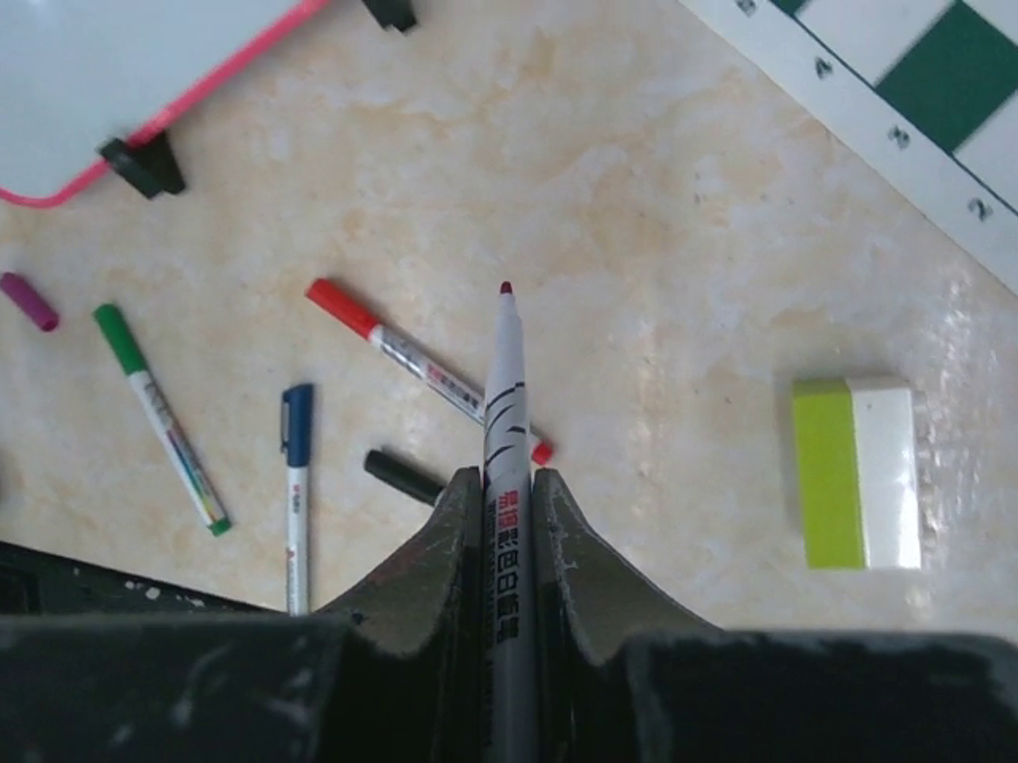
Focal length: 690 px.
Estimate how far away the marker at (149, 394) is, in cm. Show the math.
True size ~ 14.0 cm
Endpoints: (102, 305), (222, 531)
Size in pixels = sqrt((222 - 102)**2 + (531 - 305)**2) = 256 px
Depth = focal length * true size / size in pixels = 690 * 14.0 / 256 = 37.7 cm
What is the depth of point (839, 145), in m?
0.250
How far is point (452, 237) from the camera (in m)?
0.307
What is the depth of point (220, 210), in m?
0.347
